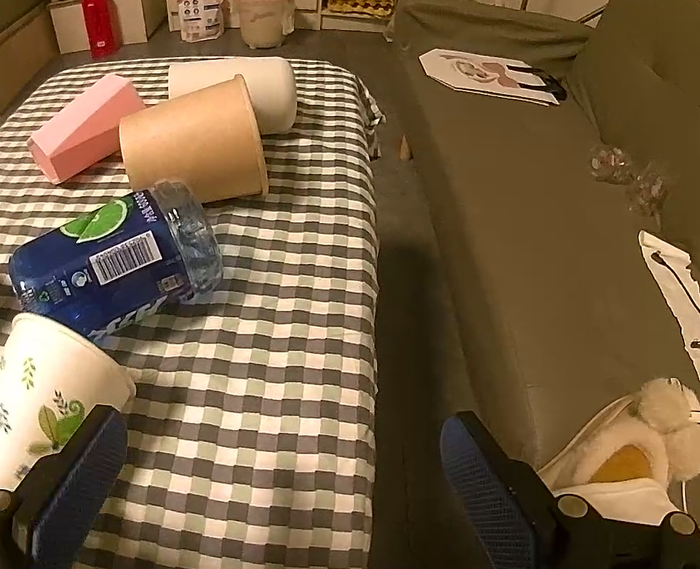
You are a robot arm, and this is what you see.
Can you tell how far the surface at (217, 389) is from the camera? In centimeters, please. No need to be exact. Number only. 22
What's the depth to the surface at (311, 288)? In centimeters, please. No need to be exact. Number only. 27
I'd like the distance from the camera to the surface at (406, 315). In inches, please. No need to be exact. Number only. 34
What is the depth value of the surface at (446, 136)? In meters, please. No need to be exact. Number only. 0.77
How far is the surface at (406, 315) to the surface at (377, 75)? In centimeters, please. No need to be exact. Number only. 108
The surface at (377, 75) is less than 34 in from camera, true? no
